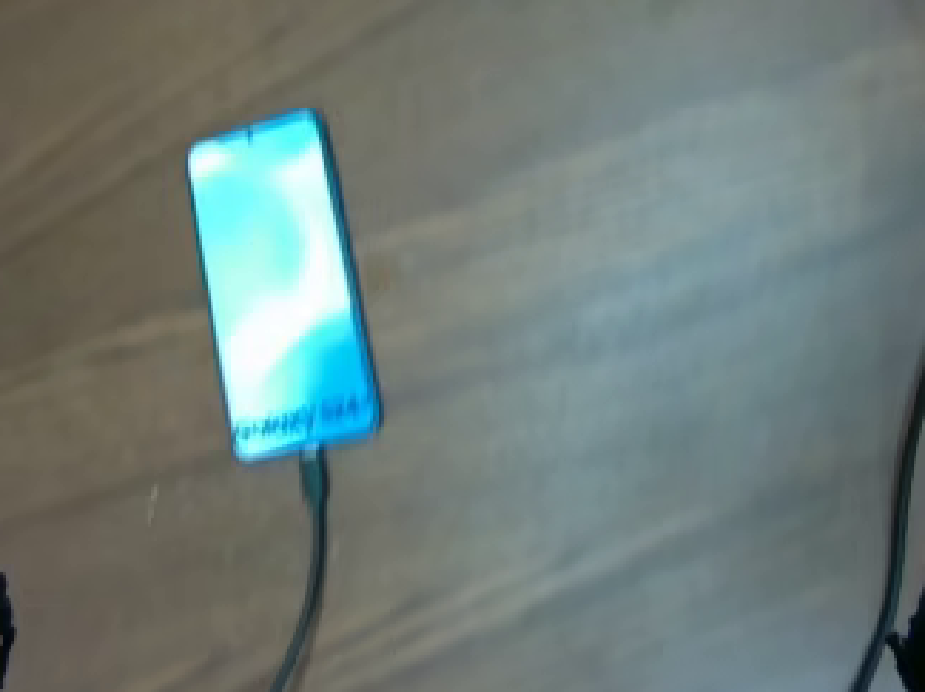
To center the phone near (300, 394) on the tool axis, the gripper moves 83 mm to the left and 168 mm down.
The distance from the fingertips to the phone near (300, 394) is 348 mm.
